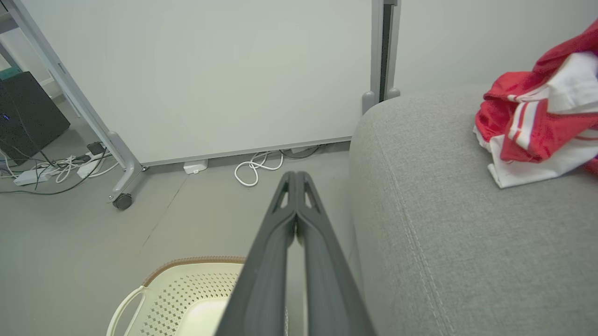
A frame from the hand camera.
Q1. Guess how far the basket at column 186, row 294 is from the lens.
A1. 49.5 centimeters

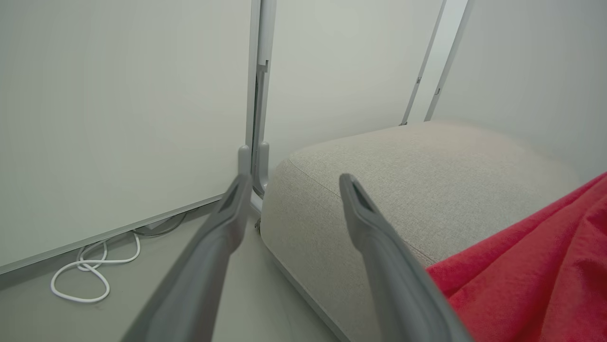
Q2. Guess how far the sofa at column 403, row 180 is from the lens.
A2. 40.9 centimeters

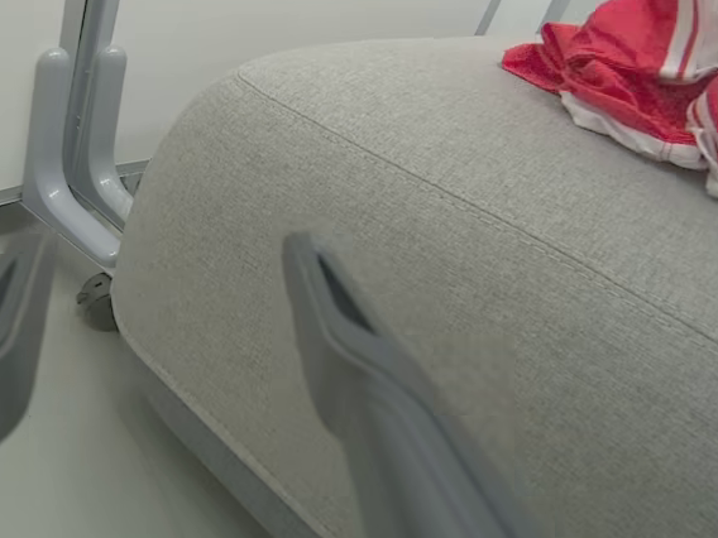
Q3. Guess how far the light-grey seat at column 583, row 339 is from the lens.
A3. 30.0 centimeters

